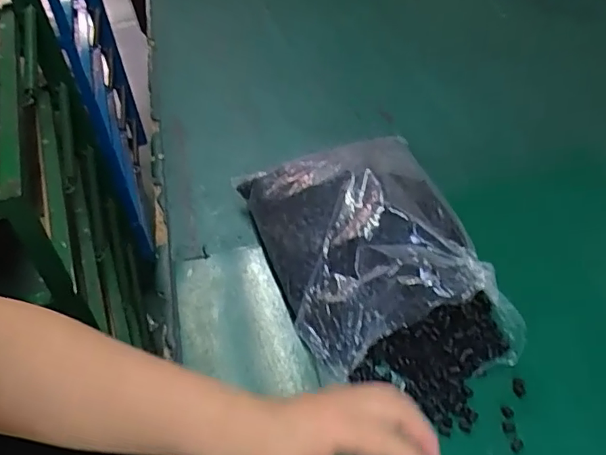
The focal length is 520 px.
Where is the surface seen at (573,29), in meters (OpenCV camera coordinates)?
(0.580, -0.425, 1.122)

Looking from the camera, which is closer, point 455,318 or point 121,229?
point 455,318

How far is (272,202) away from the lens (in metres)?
0.557

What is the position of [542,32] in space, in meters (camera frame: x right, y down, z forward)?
(0.520, -0.423, 1.133)

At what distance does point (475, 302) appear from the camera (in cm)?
46.7

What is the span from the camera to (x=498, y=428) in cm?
40.4

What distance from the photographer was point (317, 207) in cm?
50.8

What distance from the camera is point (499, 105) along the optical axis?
129.1 cm

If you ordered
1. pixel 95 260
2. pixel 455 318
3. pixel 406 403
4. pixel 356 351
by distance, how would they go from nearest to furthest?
pixel 406 403, pixel 356 351, pixel 455 318, pixel 95 260

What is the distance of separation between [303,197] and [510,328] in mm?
230

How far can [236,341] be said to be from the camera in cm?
48.1

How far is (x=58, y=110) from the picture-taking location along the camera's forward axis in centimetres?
98.9

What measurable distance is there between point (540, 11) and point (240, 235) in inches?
36.18

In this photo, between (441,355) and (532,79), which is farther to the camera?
(532,79)

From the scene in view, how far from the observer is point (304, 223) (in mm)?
511

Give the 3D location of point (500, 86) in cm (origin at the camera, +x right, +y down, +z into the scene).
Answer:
(46.8, -33.4, 123.7)

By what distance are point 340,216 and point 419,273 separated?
0.106 metres

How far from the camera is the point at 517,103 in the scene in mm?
1247

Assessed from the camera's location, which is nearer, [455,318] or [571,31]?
[455,318]

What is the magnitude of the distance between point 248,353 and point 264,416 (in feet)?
0.513

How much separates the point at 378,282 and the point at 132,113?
153.2 centimetres

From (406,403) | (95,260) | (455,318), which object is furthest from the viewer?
(95,260)

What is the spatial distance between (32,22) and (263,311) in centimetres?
70.8
